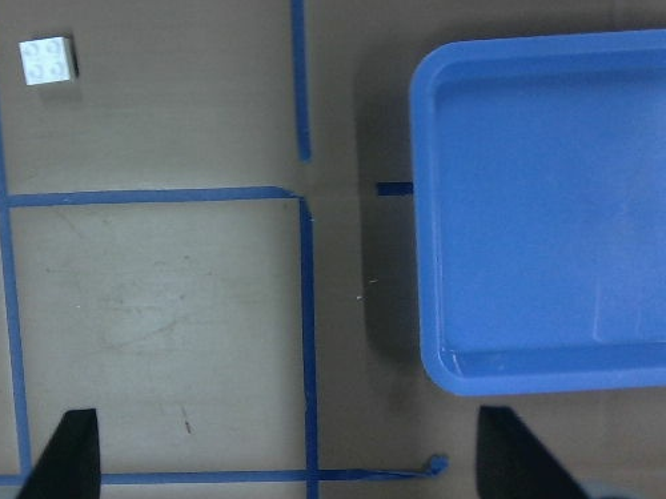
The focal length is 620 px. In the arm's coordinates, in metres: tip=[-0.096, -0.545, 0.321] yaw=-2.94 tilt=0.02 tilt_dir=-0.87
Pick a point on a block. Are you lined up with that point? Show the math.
Block: at (45, 57)
Going straight down, the gripper lands at: (267, 226)
Offset right in the picture ≈ -0.164 m
Offset up in the picture ≈ 0.135 m
Picture right, in the arm's axes = (cos(yaw), sin(yaw)) = (cos(-2.94), sin(-2.94)) = (-0.980, -0.200)
Picture up, in the arm's axes = (-sin(yaw), cos(yaw)) = (0.200, -0.980)
Move = offset right × picture right + offset up × picture up = -0.164 × (-0.980, -0.200) + 0.135 × (0.200, -0.980) = (0.188, -0.100) m
New position = tip + move = (-0.096, -0.545) + (0.188, -0.100) = (0.092, -0.645) m
Length of the move = √(0.188² + (-0.100)²) = 0.213 m
Lined up (within 0.02 m)? 0.213 ≥ 0.02, so no
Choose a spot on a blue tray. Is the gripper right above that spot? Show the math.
Blue tray: at (540, 131)
Going straight down, the gripper lands at: (267, 226)
Offset right in the picture ≈ 0.211 m
Offset up in the picture ≈ 0.070 m
Picture right, in the arm's axes = (cos(yaw), sin(yaw)) = (cos(-2.94), sin(-2.94)) = (-0.980, -0.200)
Picture up, in the arm's axes = (-sin(yaw), cos(yaw)) = (0.200, -0.980)
Move = offset right × picture right + offset up × picture up = 0.211 × (-0.980, -0.200) + 0.070 × (0.200, -0.980) = (-0.193, -0.111) m
New position = tip + move = (-0.096, -0.545) + (-0.193, -0.111) = (-0.289, -0.656) m
Length of the move = √((-0.193)² + (-0.111)²) = 0.223 m
Lined up (within 0.02 m)? 0.223 ≥ 0.02, so no
